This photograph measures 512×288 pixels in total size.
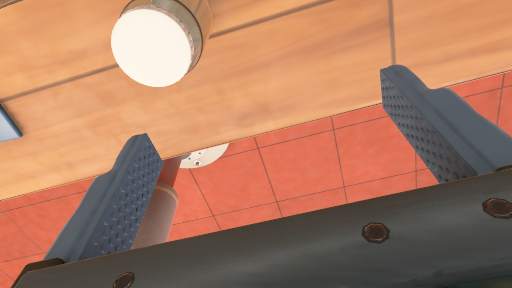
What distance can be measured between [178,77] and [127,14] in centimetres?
5.2

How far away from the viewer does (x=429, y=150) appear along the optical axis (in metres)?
0.105

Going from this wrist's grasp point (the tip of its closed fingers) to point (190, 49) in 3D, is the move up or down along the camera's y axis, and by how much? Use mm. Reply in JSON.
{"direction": "up", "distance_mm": 56}

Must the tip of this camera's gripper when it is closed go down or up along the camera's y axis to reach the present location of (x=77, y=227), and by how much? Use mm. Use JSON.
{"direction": "down", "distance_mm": 39}

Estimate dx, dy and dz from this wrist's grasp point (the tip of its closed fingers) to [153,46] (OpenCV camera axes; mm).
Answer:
(-75, -57, 72)

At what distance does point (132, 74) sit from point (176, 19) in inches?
2.08

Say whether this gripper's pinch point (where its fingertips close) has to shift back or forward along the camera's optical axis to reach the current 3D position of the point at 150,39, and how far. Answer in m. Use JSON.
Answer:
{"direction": "forward", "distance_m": 0.069}

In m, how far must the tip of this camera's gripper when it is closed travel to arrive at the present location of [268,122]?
0.233

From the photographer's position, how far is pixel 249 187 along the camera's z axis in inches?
57.69

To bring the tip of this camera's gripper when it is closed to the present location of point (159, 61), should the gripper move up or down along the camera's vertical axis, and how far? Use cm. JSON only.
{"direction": "up", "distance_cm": 4.8}

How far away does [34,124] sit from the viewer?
0.383m

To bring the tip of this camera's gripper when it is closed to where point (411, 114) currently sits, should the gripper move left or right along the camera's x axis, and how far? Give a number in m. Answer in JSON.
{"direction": "right", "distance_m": 0.052}

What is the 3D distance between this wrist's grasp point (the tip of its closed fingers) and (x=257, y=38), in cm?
20.3

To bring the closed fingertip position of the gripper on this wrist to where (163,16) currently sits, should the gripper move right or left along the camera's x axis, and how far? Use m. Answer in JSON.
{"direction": "left", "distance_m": 0.065}

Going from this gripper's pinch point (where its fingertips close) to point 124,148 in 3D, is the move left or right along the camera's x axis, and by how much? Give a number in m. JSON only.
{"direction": "left", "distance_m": 0.063}

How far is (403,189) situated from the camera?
148.2 centimetres

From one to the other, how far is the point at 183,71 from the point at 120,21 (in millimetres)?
52

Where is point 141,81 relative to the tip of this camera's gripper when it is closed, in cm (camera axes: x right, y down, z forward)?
(-8.8, -3.5, 8.6)

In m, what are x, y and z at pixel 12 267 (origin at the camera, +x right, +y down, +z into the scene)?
(-1.349, 0.684, 1.767)

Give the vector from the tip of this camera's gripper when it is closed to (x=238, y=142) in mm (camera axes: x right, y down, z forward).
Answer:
(-76, 5, 1177)
